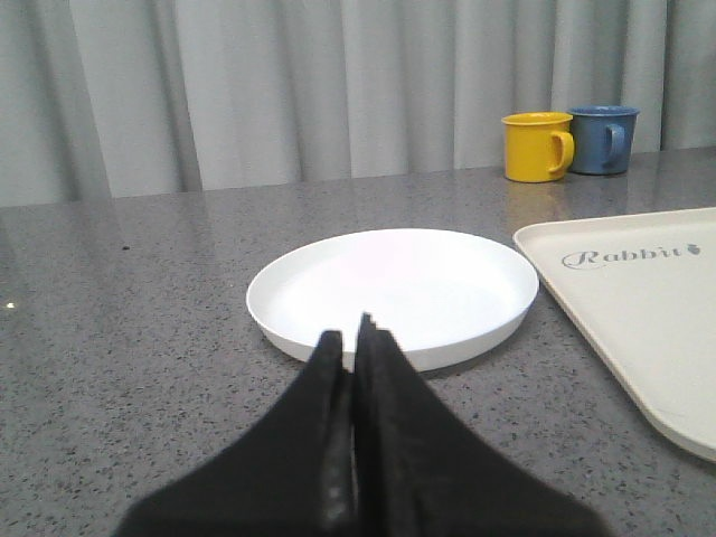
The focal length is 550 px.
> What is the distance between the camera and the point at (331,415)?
8.4 cm
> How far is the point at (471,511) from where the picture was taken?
5.8 cm
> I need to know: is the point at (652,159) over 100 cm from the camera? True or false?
false
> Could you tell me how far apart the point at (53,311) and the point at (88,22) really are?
40.6 cm
